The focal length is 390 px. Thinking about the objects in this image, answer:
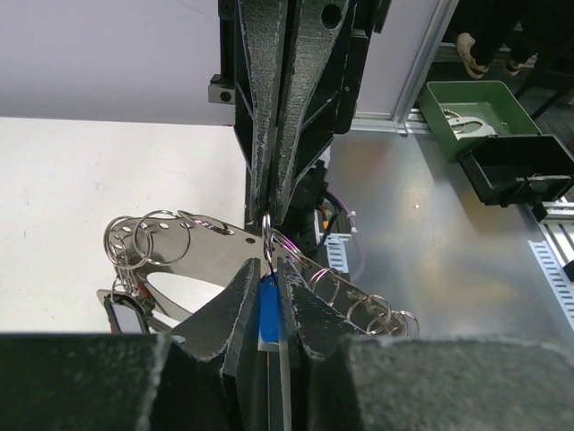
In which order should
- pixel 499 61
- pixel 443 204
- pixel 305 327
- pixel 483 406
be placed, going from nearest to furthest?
1. pixel 483 406
2. pixel 305 327
3. pixel 443 204
4. pixel 499 61

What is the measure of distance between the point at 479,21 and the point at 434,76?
35.1 centimetres

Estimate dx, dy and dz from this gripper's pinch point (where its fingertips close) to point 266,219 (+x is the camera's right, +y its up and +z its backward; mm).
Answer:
(-2, 18, -5)

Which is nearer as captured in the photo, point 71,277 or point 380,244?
point 71,277

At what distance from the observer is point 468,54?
7.136 ft

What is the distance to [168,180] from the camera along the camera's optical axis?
69.2 centimetres

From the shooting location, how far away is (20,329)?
0.50m

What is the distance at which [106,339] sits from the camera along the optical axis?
33 millimetres

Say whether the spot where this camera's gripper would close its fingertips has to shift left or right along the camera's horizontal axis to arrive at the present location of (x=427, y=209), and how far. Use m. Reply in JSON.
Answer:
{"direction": "right", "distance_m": 0.262}

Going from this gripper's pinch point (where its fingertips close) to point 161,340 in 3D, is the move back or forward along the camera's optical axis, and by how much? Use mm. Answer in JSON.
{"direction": "back", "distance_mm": 116}

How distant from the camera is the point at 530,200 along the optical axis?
0.74 m

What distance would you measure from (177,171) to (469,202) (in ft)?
1.80

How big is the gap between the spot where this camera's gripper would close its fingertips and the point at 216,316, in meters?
0.06

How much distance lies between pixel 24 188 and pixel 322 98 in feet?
2.14

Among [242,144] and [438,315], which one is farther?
[438,315]

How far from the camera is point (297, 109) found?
0.488 feet

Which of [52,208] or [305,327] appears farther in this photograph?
[52,208]

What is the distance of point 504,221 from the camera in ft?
2.37

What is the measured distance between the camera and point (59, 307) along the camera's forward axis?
52.7 cm

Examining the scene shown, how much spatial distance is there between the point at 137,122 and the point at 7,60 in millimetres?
249

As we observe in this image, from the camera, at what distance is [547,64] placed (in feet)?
5.38

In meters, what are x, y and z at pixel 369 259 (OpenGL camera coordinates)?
(0.133, -0.072, -0.637)

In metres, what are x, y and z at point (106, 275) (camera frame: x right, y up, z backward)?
(-0.268, -0.088, -0.565)

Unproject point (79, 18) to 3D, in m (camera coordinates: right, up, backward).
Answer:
(-0.355, 0.337, -0.651)

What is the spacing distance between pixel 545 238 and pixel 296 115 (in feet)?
2.40

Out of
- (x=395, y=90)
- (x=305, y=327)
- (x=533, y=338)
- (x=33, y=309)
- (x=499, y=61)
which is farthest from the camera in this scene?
(x=499, y=61)

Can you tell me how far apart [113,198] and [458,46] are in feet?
7.26
